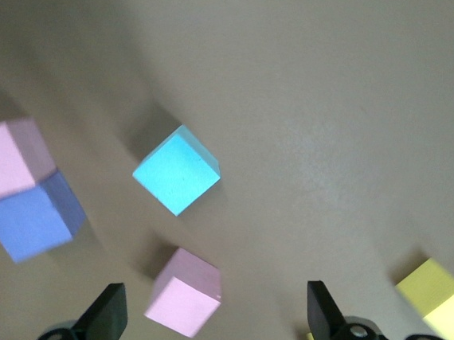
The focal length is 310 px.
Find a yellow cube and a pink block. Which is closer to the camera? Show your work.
Yellow cube: pixel (447, 304), depth ~ 36.3 cm
Pink block: pixel (186, 291), depth ~ 32.6 cm
Compare the depths: 32.6 < 36.3
Closer: pink block
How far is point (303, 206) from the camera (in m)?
0.38
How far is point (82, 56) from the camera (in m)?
0.31
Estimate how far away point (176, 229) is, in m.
0.37
